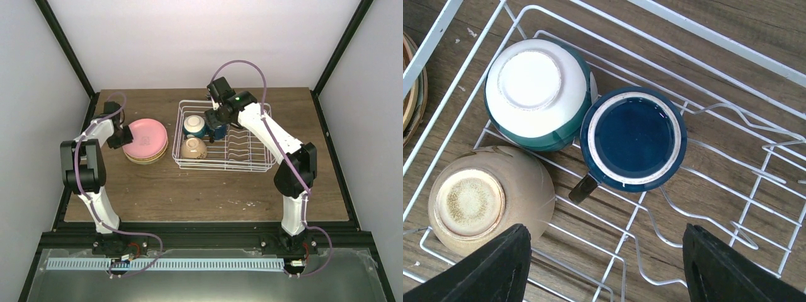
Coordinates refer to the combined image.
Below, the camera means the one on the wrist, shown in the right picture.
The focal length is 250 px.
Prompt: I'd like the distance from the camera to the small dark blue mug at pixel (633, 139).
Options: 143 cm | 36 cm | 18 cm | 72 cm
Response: 18 cm

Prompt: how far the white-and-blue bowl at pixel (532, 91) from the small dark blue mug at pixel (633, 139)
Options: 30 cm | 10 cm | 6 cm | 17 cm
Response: 10 cm

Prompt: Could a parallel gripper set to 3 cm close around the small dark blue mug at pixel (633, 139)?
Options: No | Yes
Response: No

